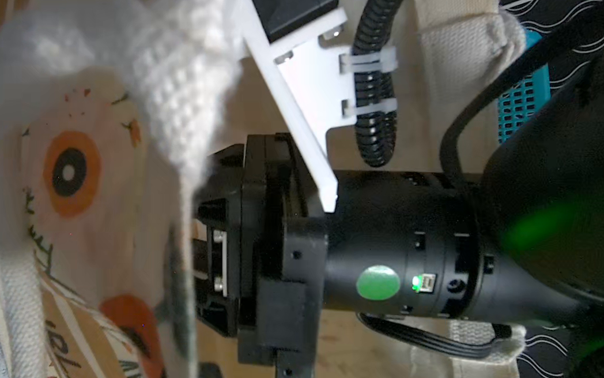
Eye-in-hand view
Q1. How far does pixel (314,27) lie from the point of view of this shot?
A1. 5 inches

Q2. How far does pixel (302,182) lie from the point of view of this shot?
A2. 6 inches

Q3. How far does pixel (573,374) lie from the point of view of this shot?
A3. 7 inches

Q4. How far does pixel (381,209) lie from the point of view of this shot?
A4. 6 inches

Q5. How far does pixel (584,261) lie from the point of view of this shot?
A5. 5 inches

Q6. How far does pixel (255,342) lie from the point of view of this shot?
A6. 6 inches

